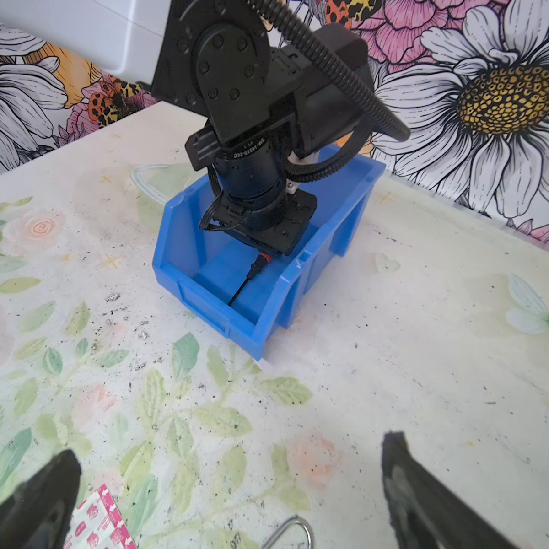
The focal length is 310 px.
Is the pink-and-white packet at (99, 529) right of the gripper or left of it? Pretty sure it's left.
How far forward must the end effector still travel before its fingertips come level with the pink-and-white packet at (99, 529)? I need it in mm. 83 millimetres along the approach axis.
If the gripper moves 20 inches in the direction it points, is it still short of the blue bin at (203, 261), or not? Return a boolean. False
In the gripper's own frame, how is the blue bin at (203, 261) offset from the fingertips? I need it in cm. In the gripper's own frame, the offset from the fingertips to the blue bin at (203, 261) is 3.1 centimetres to the left, 6.7 centimetres down and 31.7 centimetres forward.
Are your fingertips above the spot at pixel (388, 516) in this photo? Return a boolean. True.
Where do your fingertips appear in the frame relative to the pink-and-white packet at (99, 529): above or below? The fingertips appear above the pink-and-white packet at (99, 529) in the frame.
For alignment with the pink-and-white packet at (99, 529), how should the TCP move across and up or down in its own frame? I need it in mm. The gripper should go 107 millimetres to the left and 195 millimetres down.
